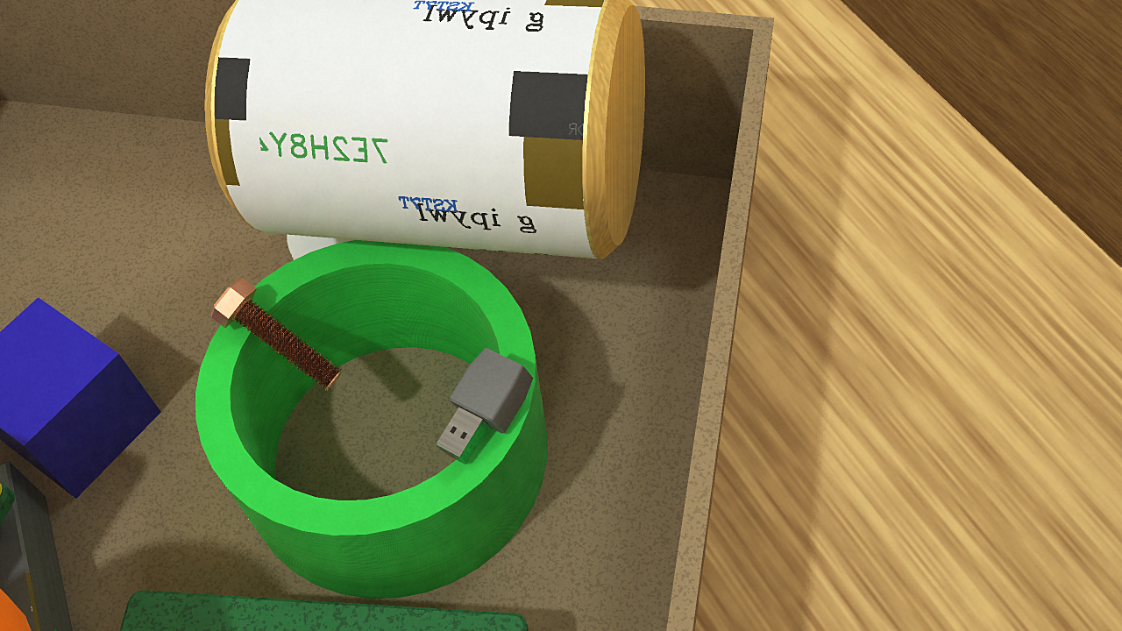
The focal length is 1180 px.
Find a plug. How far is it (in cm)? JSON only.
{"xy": [484, 402], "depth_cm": 30.8}
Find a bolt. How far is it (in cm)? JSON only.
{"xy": [272, 332], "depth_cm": 33.3}
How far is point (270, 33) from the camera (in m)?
0.313
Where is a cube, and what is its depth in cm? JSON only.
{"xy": [67, 398], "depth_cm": 34.4}
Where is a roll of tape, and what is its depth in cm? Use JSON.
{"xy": [346, 326], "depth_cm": 37.3}
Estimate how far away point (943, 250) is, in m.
0.402
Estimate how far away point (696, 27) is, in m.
0.363
